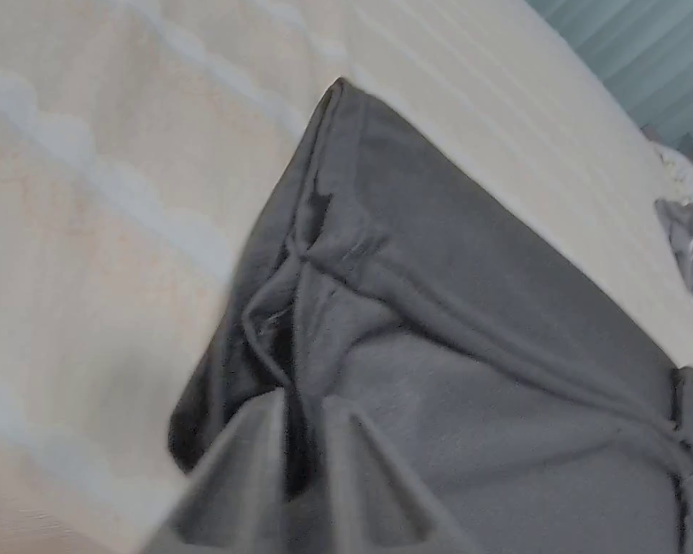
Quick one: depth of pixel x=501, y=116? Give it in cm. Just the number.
29.8
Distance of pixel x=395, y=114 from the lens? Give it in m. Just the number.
0.177
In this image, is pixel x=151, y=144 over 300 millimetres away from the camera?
No
